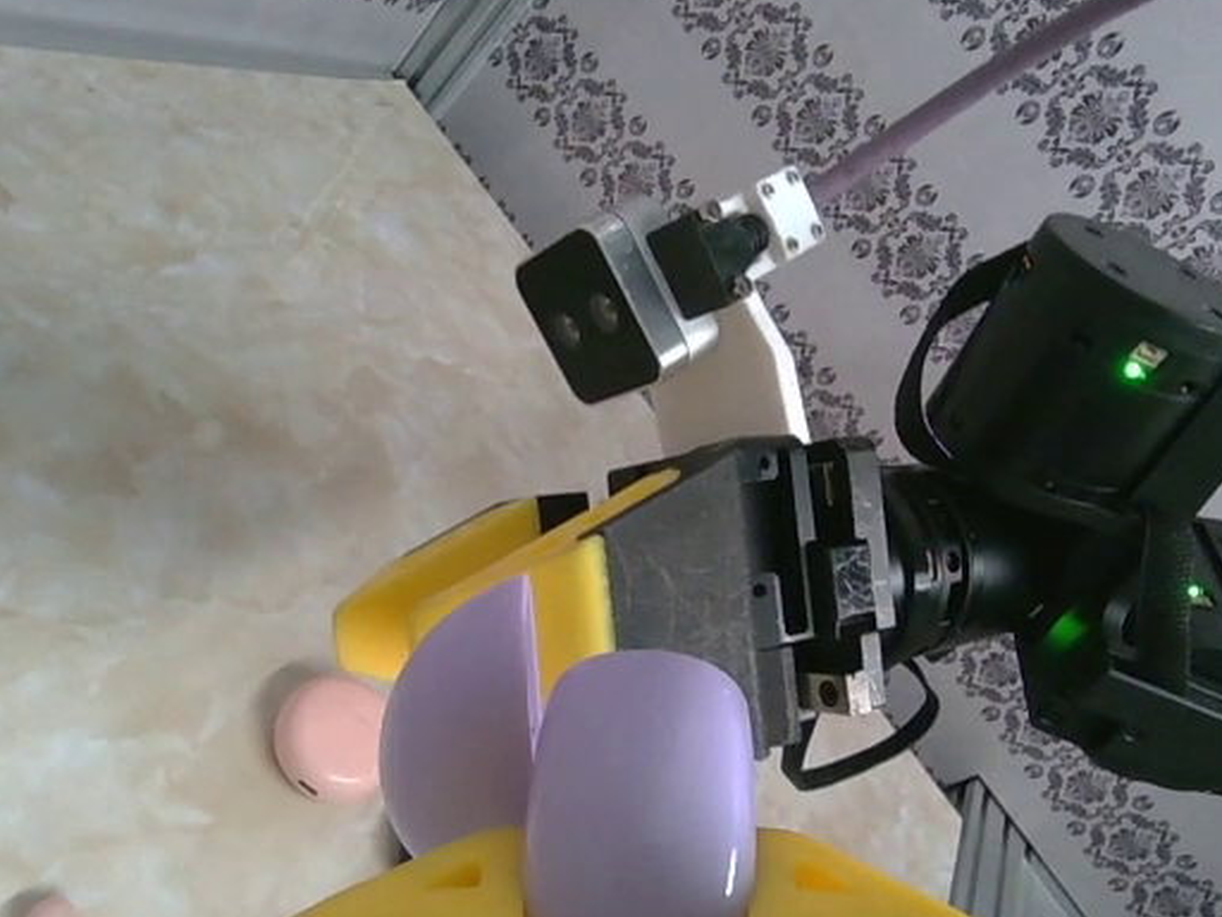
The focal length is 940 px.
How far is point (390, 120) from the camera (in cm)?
65.2
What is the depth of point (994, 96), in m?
0.61
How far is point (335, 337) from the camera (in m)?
0.49
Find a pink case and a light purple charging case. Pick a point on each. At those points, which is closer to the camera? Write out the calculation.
Pink case: at (332, 741), depth ≈ 34.9 cm
Light purple charging case: at (638, 801), depth ≈ 7.4 cm
Depths: 7.4 < 34.9
Closer to the camera: light purple charging case
